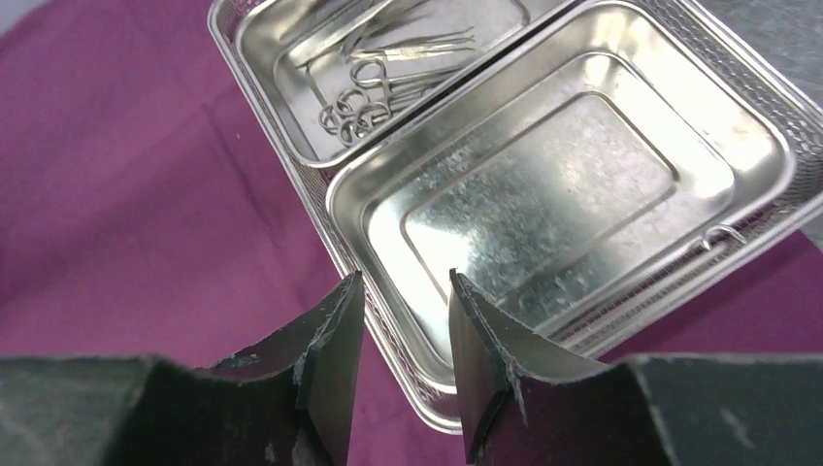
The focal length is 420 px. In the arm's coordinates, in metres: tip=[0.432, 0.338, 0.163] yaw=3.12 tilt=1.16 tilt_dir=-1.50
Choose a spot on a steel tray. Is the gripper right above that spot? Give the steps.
Steel tray: at (592, 180)
Where the gripper would land: (453, 314)
Offset right in the picture ≈ 0.098 m
Offset up in the picture ≈ 0.087 m
Picture right, in the arm's axes = (cos(yaw), sin(yaw)) = (cos(3.12), sin(3.12)) = (-1.000, 0.022)
Picture up, in the arm's axes = (-sin(yaw), cos(yaw)) = (-0.022, -1.000)
Move = offset right × picture right + offset up × picture up = 0.098 × (-1.000, 0.022) + 0.087 × (-0.022, -1.000) = (-0.100, -0.085) m
New position = tip + move = (0.432, 0.338) + (-0.100, -0.085) = (0.332, 0.253) m
Length of the move = √((-0.100)² + (-0.085)²) = 0.131 m
Lined up (within 0.02 m)? 0.131 ≥ 0.02, so no
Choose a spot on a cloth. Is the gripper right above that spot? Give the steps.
Cloth: at (164, 257)
Where the gripper would land: (453, 314)
Offset right in the picture ≈ -0.246 m
Offset up in the picture ≈ 0.053 m
Picture right, in the arm's axes = (cos(yaw), sin(yaw)) = (cos(3.12), sin(3.12)) = (-1.000, 0.022)
Picture up, in the arm's axes = (-sin(yaw), cos(yaw)) = (-0.022, -1.000)
Move = offset right × picture right + offset up × picture up = -0.246 × (-1.000, 0.022) + 0.053 × (-0.022, -1.000) = (0.245, -0.058) m
New position = tip + move = (0.432, 0.338) + (0.245, -0.058) = (0.677, 0.280) m
Length of the move = √(0.245² + (-0.058)²) = 0.252 m
Lined up (within 0.02 m)? 0.252 ≥ 0.02, so no
